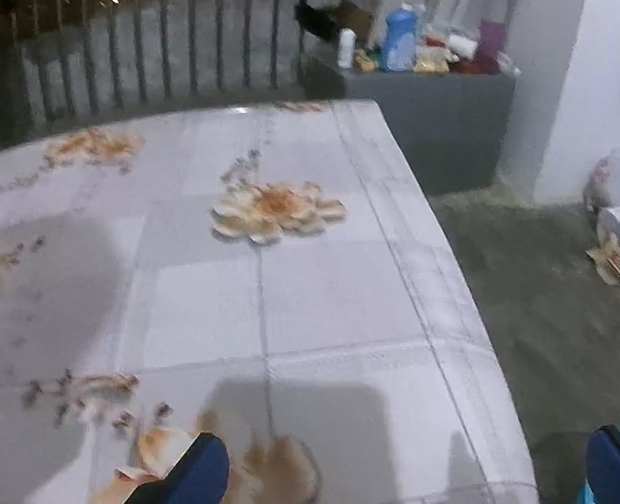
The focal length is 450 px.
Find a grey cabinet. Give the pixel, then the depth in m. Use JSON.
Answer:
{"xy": [445, 111], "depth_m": 1.185}

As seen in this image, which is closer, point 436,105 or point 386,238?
point 386,238

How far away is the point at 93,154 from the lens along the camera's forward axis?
511 millimetres

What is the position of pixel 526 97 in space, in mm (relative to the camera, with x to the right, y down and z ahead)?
(679, -532, 1278)

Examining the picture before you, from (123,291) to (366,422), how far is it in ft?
0.654

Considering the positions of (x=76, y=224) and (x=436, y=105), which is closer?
(x=76, y=224)

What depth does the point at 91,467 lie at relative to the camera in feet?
0.633

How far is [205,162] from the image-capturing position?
0.470 meters

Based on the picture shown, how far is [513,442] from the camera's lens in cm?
21.4

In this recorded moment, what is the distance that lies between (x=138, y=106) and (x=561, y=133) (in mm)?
2111

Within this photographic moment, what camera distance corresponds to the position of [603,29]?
39.19 inches

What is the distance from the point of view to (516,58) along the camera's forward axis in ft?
4.248

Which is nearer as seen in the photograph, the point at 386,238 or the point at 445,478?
the point at 445,478

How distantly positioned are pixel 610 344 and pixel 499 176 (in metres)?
0.797

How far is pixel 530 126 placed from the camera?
128.0cm

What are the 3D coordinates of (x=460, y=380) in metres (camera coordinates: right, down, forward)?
(0.085, 0.073, 0.235)

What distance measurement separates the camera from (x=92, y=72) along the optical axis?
7.207 ft

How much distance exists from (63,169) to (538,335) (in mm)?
948
